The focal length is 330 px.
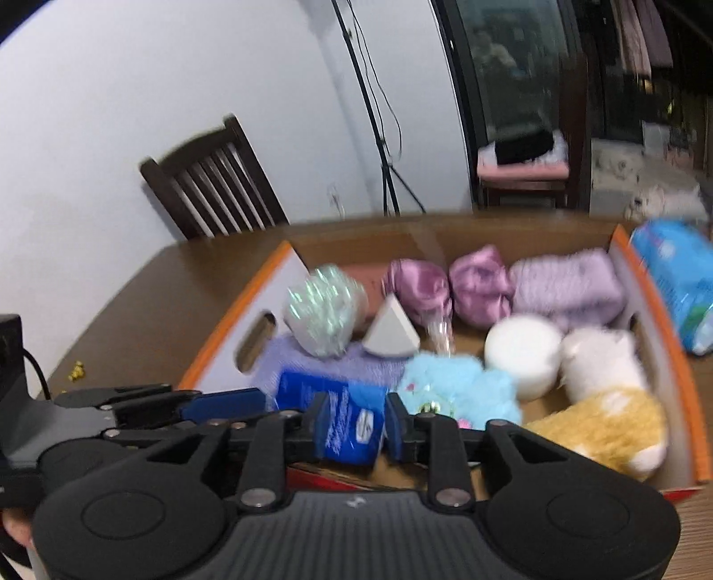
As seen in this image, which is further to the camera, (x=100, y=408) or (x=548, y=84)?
(x=548, y=84)

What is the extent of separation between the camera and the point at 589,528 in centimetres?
4.0

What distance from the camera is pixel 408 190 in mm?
1633

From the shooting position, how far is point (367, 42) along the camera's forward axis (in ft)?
3.67

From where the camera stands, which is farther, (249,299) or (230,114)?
(230,114)

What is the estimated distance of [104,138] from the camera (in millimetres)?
516

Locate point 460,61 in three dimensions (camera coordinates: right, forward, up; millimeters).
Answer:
(485, 1141, 1231)

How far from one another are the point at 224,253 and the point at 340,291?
1.298 feet

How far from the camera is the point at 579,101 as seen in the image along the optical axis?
0.78 meters

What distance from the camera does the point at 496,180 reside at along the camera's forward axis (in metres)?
1.15

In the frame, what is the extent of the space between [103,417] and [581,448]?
244 millimetres

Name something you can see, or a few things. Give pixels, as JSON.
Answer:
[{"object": "orange box", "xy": [654, 308]}]

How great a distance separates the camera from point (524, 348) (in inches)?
8.19

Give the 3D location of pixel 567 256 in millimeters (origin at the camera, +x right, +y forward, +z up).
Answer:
(182, 242, 57)

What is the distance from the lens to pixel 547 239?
24.9 cm

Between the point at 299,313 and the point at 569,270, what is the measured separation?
220 millimetres

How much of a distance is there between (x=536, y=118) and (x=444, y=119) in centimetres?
52.5

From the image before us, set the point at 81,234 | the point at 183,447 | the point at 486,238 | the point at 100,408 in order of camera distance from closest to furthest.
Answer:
the point at 183,447, the point at 100,408, the point at 486,238, the point at 81,234
